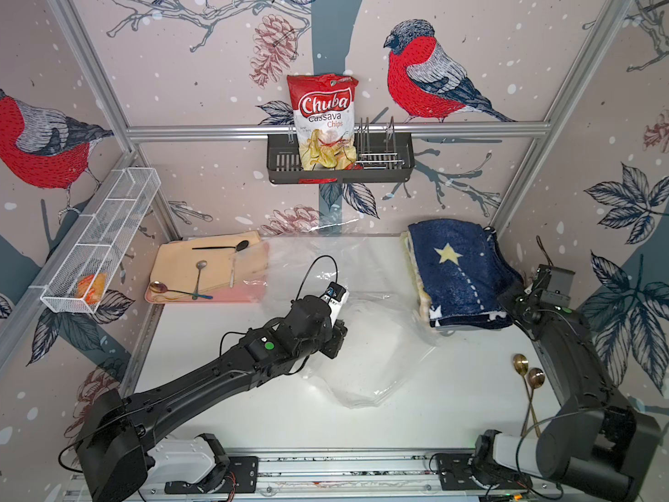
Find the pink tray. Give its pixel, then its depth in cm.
(229, 266), 114.6 cm
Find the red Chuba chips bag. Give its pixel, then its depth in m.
(323, 114), 0.832 m
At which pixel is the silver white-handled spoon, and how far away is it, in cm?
(235, 253), 117.0 cm
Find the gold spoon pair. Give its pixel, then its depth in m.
(520, 362), 0.899 m
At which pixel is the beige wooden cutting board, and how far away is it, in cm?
(230, 258), 116.7 cm
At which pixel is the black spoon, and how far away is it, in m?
(241, 245), 1.206 m
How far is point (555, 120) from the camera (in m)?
0.915
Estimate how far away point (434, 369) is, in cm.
91.0
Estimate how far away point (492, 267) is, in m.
0.911
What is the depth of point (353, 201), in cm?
119.3
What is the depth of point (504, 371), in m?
0.904
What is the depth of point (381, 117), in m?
0.966
